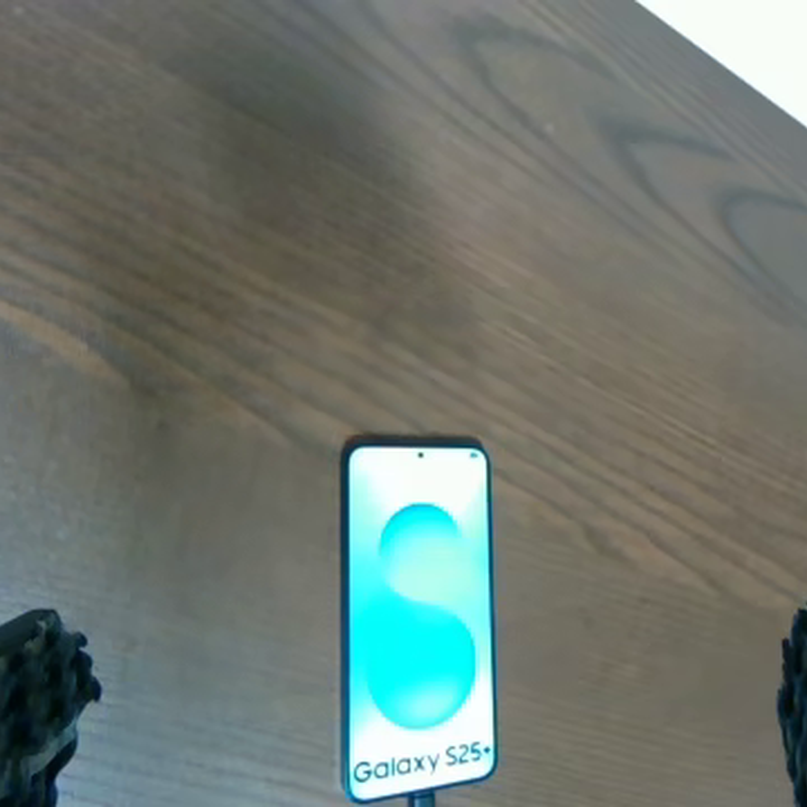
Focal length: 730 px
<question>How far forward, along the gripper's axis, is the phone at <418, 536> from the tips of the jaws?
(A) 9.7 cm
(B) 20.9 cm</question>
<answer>B</answer>
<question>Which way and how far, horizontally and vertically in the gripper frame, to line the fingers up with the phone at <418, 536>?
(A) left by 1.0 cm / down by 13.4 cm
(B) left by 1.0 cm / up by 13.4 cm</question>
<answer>A</answer>
